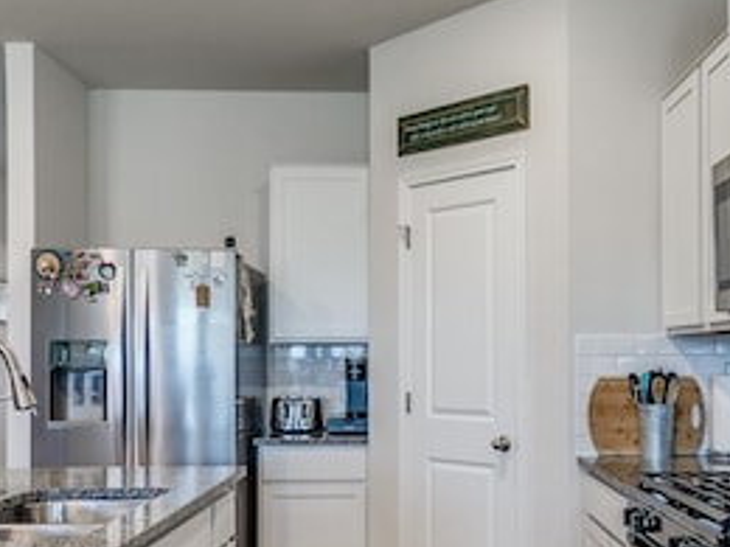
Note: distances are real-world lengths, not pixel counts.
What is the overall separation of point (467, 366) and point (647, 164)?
1.04m

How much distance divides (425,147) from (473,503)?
147 cm

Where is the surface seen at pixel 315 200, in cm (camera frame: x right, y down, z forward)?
(-22, -34, 465)

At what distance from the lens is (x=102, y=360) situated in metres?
4.25

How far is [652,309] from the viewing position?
3340 mm

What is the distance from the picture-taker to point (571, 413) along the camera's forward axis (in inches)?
131

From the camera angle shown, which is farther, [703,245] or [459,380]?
[459,380]

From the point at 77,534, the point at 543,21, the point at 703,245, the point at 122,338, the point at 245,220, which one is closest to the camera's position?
the point at 77,534

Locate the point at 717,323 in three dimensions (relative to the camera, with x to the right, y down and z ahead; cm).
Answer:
(106, 15, 275)

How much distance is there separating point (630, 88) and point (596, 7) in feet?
1.06

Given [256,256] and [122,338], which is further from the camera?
[256,256]

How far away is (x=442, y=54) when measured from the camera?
3988mm

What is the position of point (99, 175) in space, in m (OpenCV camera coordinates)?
(-1.34, -0.49, 5.16)

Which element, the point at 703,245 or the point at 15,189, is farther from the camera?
the point at 15,189

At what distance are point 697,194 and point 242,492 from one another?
2.51 metres

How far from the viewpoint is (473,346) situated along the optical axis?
12.2 feet

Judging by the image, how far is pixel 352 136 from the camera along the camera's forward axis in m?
5.17

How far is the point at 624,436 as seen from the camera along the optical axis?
325 centimetres

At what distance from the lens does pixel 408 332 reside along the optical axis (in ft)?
13.1

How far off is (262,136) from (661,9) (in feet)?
7.75

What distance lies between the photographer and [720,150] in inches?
102

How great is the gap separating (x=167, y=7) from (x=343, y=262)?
137cm

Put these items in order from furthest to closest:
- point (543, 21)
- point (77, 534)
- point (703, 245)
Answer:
point (543, 21)
point (703, 245)
point (77, 534)
